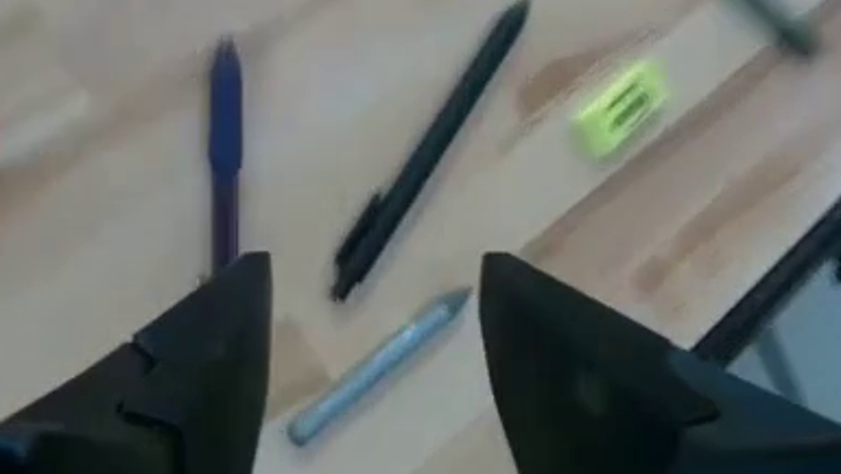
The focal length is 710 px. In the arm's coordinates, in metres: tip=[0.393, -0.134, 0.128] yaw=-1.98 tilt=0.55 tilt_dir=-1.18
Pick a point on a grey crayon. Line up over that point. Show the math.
Grey crayon: at (372, 372)
Spot straight below the gripper: (187, 235)
Gap right in the image: about 0.070 m
Gap up in the image: about -0.053 m
Image right, in the arm's axes = (cos(yaw), sin(yaw)) = (cos(-1.98), sin(-1.98)) = (-0.398, -0.917)
Image up, in the arm's axes = (-sin(yaw), cos(yaw)) = (0.917, -0.398)
Move = gap right * image right + gap up * image up = 0.070 * (-0.398, -0.917) + (-0.053) * (0.917, -0.398) = (-0.076, -0.043) m
Target = tip + move = (0.393, -0.134) + (-0.076, -0.043) = (0.317, -0.177) m
Distance to move = sqrt((-0.076)^2 + (-0.043)^2) = 0.087 m
Lined up already (within 0.02 m)? 0.087 >= 0.02, so no
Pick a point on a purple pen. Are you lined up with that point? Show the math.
Purple pen: at (226, 160)
Spot straight below the gripper: (187, 235)
Gap right in the image: about 0.013 m
Gap up in the image: about 0.025 m
Image right, in the arm's axes = (cos(yaw), sin(yaw)) = (cos(-1.98), sin(-1.98)) = (-0.398, -0.917)
Image up, in the arm's axes = (-sin(yaw), cos(yaw)) = (0.917, -0.398)
Move = gap right * image right + gap up * image up = 0.013 * (-0.398, -0.917) + 0.025 * (0.917, -0.398) = (0.018, -0.022) m
Target = tip + move = (0.393, -0.134) + (0.018, -0.022) = (0.411, -0.156) m
Distance to move = sqrt(0.018^2 + (-0.022)^2) = 0.028 m
Lined up (within 0.02 m)? 0.028 >= 0.02, so no
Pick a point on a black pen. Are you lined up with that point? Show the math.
Black pen: at (429, 149)
Spot straight below the gripper: (187, 235)
Gap right in the image: about 0.092 m
Gap up in the image: about 0.031 m
Image right, in the arm's axes = (cos(yaw), sin(yaw)) = (cos(-1.98), sin(-1.98)) = (-0.398, -0.917)
Image up, in the arm's axes = (-sin(yaw), cos(yaw)) = (0.917, -0.398)
Move = gap right * image right + gap up * image up = 0.092 * (-0.398, -0.917) + 0.031 * (0.917, -0.398) = (-0.008, -0.097) m
Target = tip + move = (0.393, -0.134) + (-0.008, -0.097) = (0.385, -0.231) m
Distance to move = sqrt((-0.008)^2 + (-0.097)^2) = 0.097 m
Lined up (within 0.02 m)? 0.097 >= 0.02, so no
